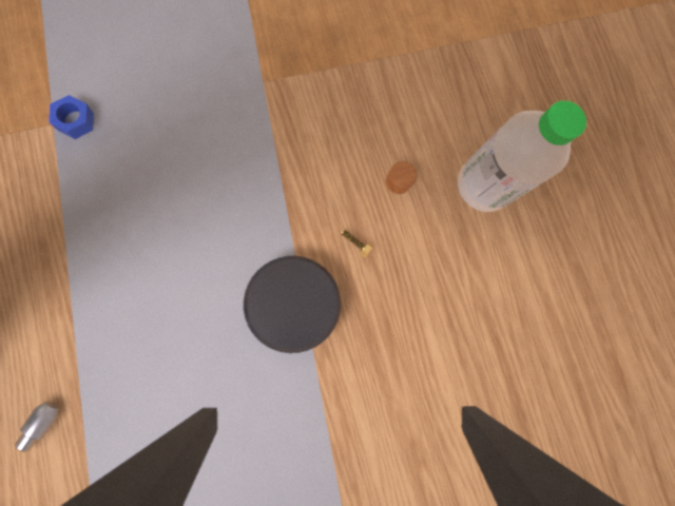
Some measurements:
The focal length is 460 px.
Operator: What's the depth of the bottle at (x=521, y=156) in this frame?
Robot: 363 mm
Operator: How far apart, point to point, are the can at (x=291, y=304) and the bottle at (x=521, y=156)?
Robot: 224 mm
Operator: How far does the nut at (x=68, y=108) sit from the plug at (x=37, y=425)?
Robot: 283 mm
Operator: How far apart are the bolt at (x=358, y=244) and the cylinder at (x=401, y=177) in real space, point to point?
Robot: 77 mm
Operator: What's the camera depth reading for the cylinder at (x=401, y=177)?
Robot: 440 mm
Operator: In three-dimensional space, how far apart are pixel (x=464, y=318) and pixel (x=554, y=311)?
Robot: 93 mm
